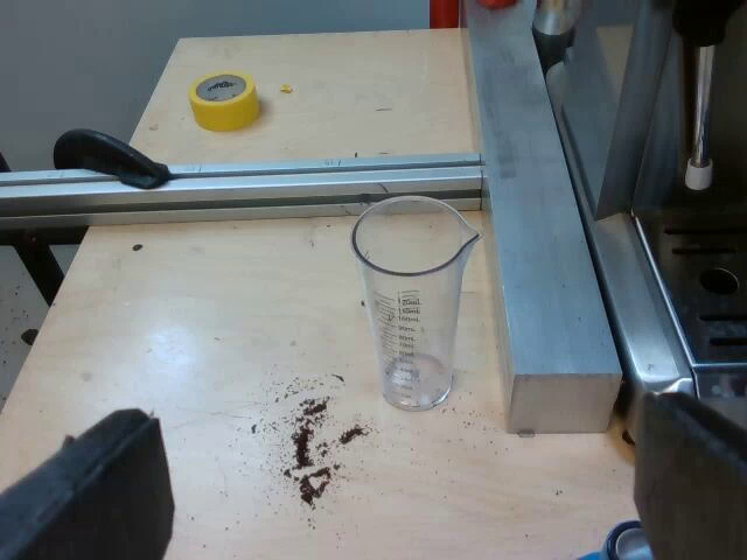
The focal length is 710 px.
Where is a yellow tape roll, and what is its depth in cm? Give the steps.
Location: (224, 102)
Edges: (191, 106), (257, 97)
Size in pixels = √((257 − 191)² + (106 − 97)²) = 67 px
Real size ≈ 5.5 cm
Distance from the camera = focal length × real size ÷ size in pixels = 710 × 5.5 ÷ 67 = 58.3 cm
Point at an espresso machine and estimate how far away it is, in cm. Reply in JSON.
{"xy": [647, 86], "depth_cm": 35.7}
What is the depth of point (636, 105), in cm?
36.5
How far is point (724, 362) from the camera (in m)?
0.332
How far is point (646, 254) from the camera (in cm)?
38.8
